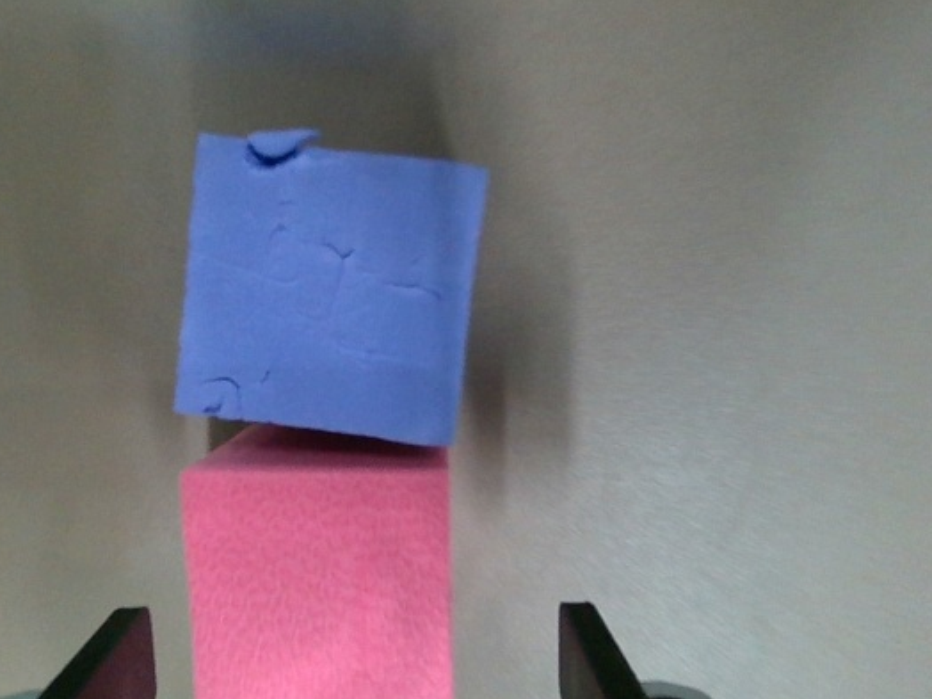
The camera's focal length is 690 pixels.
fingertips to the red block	2 centimeters
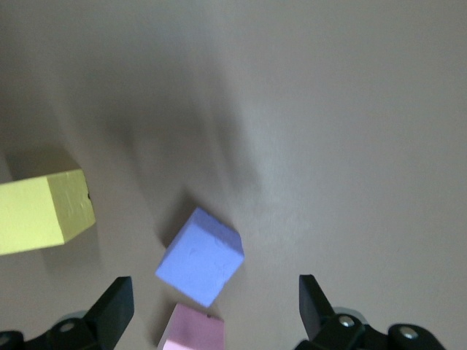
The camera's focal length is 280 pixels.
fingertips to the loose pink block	15 centimeters
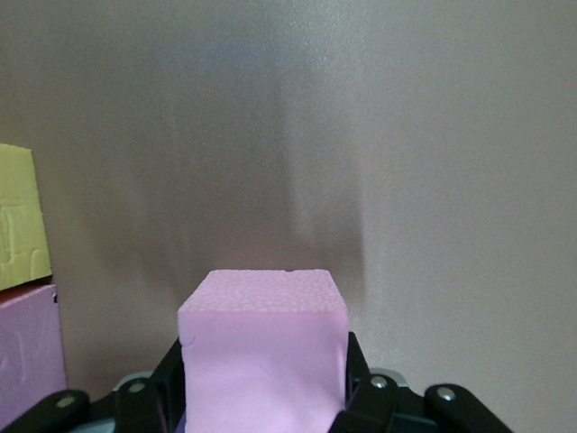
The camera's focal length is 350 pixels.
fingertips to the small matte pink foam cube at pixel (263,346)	5 centimeters
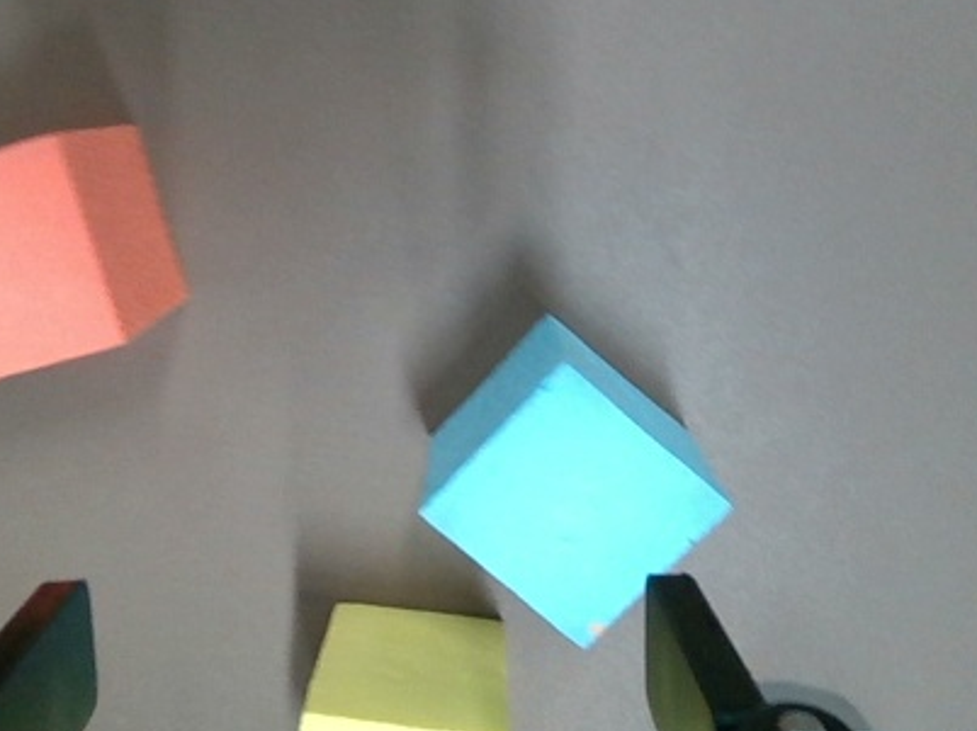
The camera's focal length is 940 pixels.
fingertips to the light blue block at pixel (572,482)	10 centimeters
